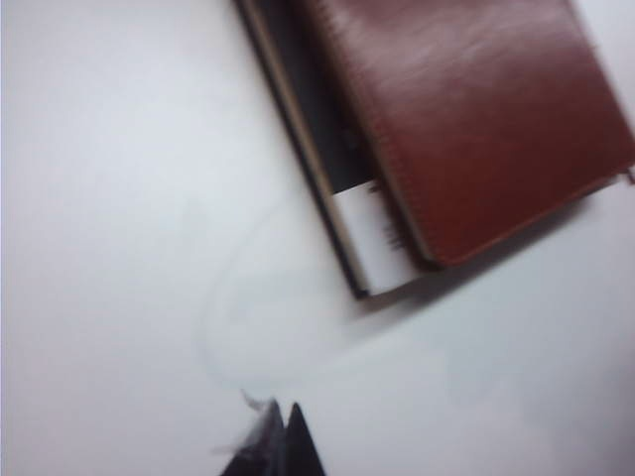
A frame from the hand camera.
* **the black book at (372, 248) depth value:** 0.206 m
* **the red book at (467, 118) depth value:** 0.205 m
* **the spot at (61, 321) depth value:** 0.182 m
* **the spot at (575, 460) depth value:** 0.257 m
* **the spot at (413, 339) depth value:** 0.233 m
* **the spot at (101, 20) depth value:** 0.202 m
